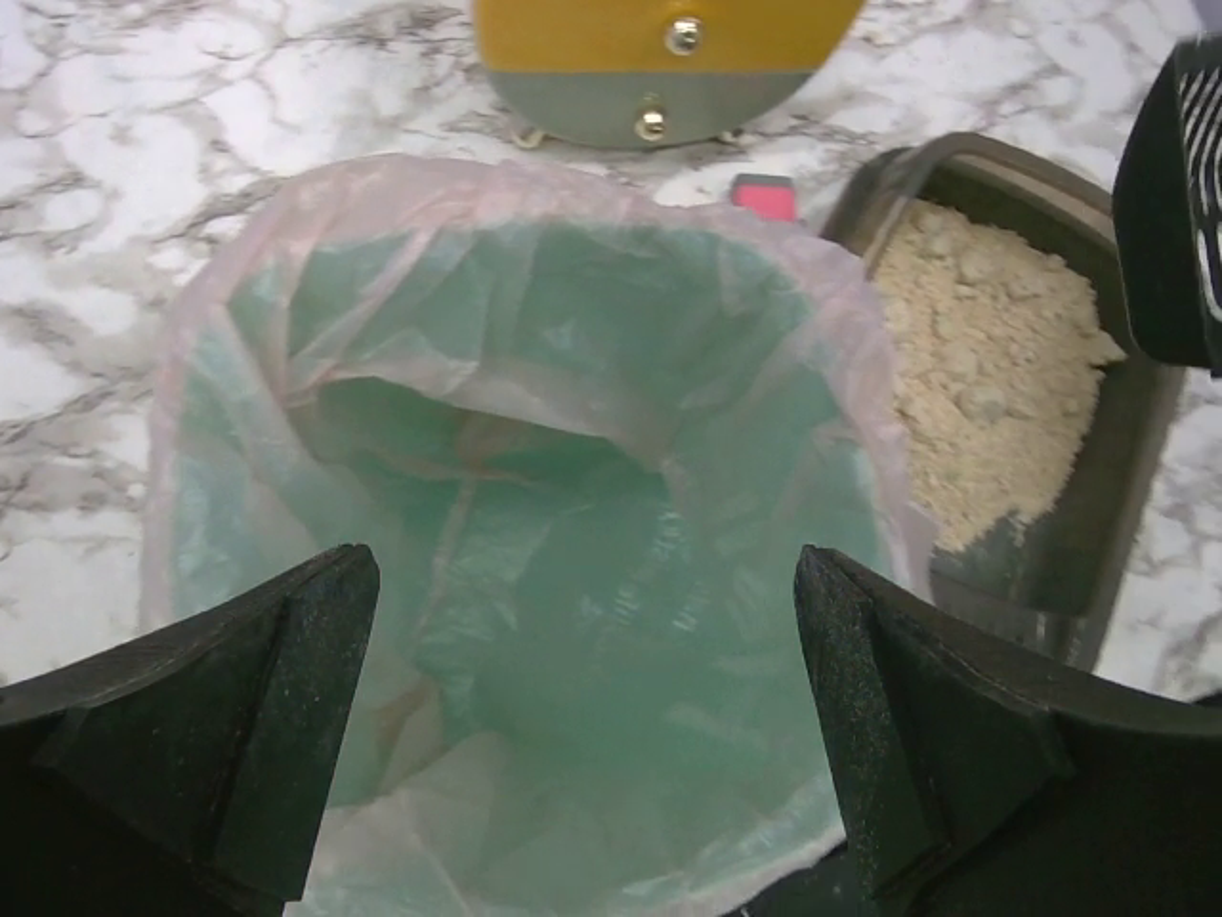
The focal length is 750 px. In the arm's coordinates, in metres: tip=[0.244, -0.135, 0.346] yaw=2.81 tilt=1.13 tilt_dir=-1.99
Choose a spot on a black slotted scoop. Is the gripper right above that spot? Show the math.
Black slotted scoop: at (1169, 180)
Where the gripper would land: (510, 626)
Error right in the picture ~ 0.203 m
Error up in the picture ~ 0.138 m
Picture right, in the arm's axes = (cos(yaw), sin(yaw)) = (cos(2.81), sin(2.81)) = (-0.946, 0.326)
Picture up, in the arm's axes = (-sin(yaw), cos(yaw)) = (-0.326, -0.946)
Move = error right * picture right + error up * picture up = 0.203 * (-0.946, 0.326) + 0.138 * (-0.326, -0.946) = (-0.237, -0.064) m
New position = tip + move = (0.244, -0.135) + (-0.237, -0.064) = (0.007, -0.199) m
Distance to move = sqrt((-0.237)**2 + (-0.064)**2) = 0.245 m
Lined up (within 0.02 m)? 0.245 >= 0.02, so no
